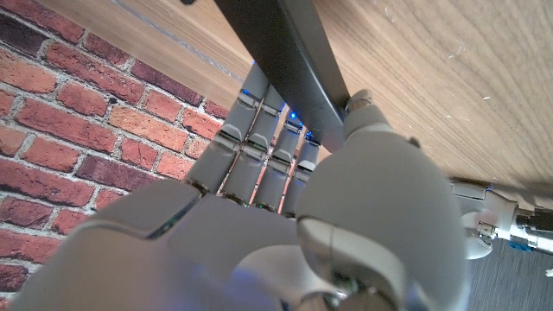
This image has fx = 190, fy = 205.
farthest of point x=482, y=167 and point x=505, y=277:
point x=505, y=277
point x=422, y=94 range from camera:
21cm
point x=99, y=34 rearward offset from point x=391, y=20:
30cm
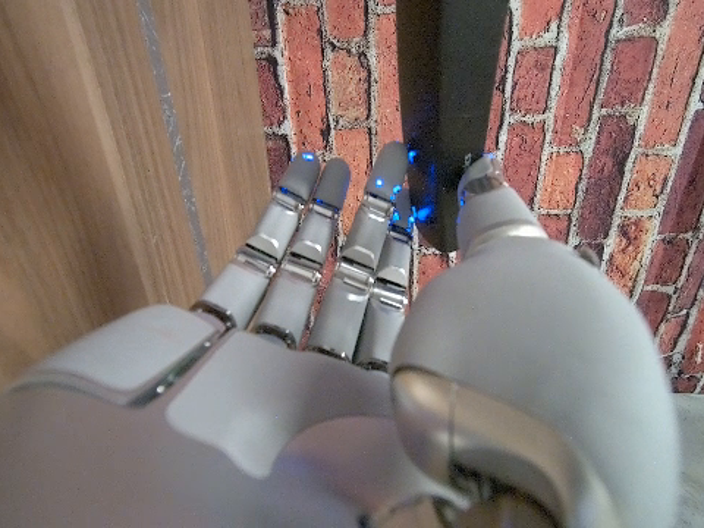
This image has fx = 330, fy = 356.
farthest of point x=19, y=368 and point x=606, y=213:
point x=606, y=213
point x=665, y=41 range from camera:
46cm
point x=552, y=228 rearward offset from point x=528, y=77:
8cm
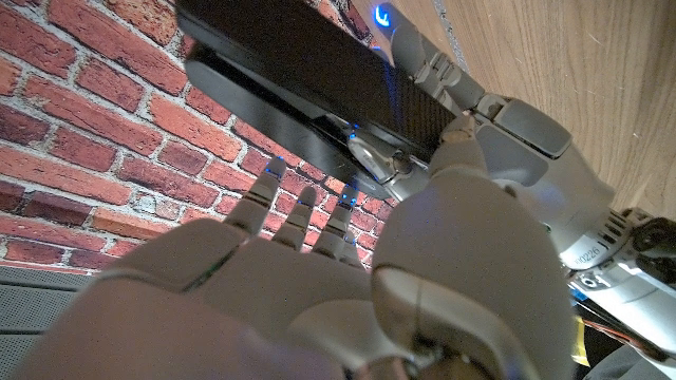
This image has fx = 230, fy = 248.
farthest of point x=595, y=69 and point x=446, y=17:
point x=446, y=17
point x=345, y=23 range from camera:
53cm
